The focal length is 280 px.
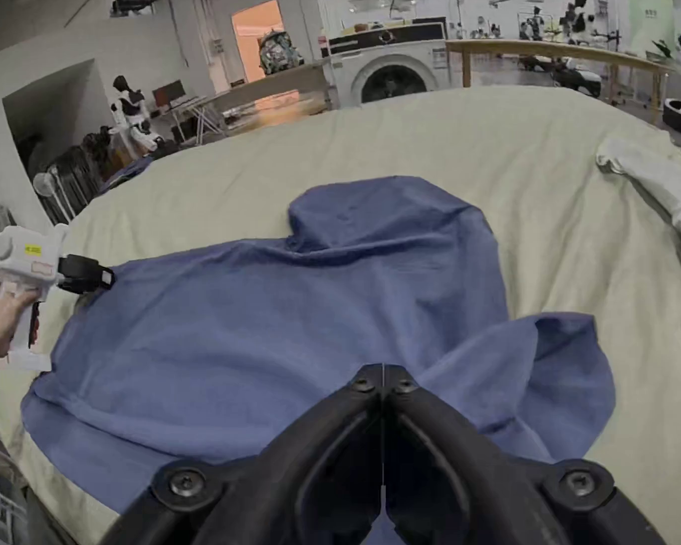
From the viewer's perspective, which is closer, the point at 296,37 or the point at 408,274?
the point at 408,274

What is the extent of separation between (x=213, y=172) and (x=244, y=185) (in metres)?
0.19

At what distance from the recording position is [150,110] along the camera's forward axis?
3.94 m

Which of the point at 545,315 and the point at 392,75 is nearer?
the point at 545,315

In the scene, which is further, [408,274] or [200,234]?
[200,234]

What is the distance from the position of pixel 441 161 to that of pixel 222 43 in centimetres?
686.2

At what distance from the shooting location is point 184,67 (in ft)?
14.23

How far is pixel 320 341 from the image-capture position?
0.23 m

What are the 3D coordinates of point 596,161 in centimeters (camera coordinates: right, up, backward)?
(37.1, 15.4, -27.3)

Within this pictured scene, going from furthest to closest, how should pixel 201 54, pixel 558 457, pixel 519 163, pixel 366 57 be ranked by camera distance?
1. pixel 201 54
2. pixel 366 57
3. pixel 519 163
4. pixel 558 457

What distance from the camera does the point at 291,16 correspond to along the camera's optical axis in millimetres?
4171

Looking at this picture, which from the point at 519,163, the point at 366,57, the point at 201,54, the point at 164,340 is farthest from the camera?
the point at 201,54

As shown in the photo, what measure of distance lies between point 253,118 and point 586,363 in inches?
227.28

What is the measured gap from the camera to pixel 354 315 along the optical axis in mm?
232

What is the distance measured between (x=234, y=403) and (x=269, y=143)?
0.66 metres

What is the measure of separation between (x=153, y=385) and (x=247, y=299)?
134 millimetres

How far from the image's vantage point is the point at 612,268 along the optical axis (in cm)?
17.7

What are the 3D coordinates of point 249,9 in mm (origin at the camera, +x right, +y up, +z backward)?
(-2212, 5386, -4068)

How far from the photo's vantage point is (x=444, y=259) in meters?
0.24

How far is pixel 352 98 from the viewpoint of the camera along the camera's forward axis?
127.9 cm

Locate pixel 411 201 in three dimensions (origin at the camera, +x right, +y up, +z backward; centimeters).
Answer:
(7.8, 7.8, -30.1)

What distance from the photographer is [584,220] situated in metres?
0.22

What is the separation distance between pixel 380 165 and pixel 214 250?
27.8cm
